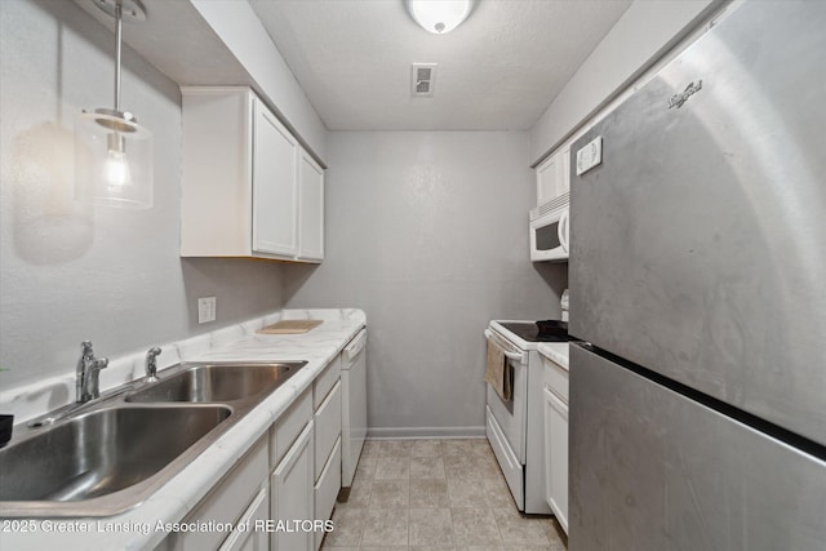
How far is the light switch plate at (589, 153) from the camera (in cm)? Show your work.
Edge pixels: (601, 136), (576, 175)
Physical size ≈ 11.5 cm
Size in pixels = √((601 - 576)² + (175 - 136)²) = 46 px
Focal length ≈ 320 px
Distance = focal length · physical size / size in pixels = 320 · 11.5 / 46 = 80.0 cm
